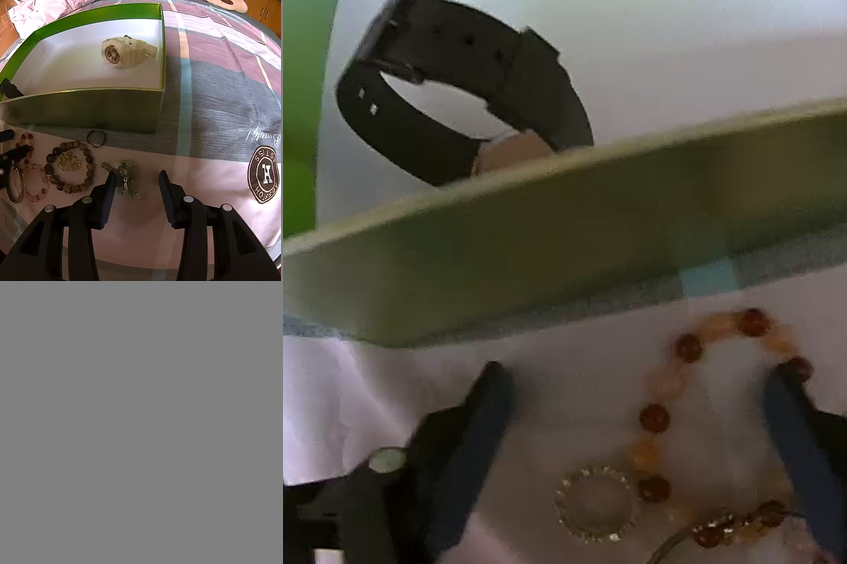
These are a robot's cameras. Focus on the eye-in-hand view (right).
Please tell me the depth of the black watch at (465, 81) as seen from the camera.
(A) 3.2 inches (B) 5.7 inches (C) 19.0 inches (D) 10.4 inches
A

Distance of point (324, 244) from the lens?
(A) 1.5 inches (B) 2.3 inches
B

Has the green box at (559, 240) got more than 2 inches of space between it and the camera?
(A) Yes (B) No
A

